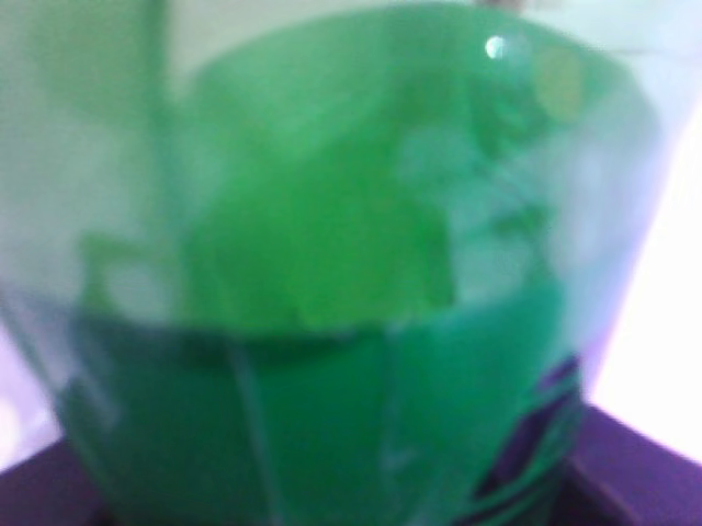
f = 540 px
Depth to the surface at (x=631, y=457), please. Use mm.
68 mm
what is distance of the surface at (x=665, y=477) to the camera
Use mm.
63 mm
Looking at this photo, what's the depth of the surface at (x=540, y=510)? Use mm.
67 mm
